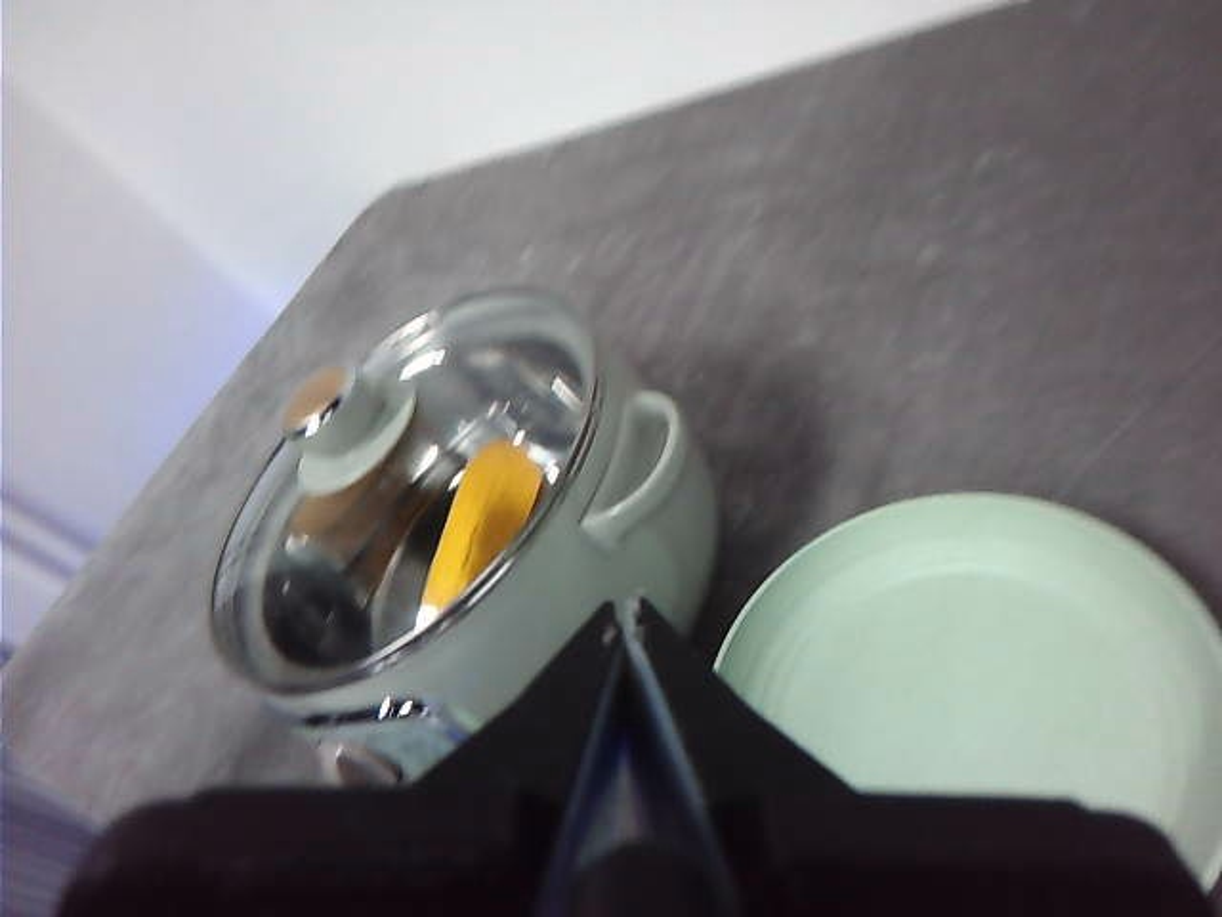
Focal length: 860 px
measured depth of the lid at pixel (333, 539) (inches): 20.2
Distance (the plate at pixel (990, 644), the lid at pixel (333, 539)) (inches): 14.2
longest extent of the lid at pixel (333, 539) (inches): 9.3
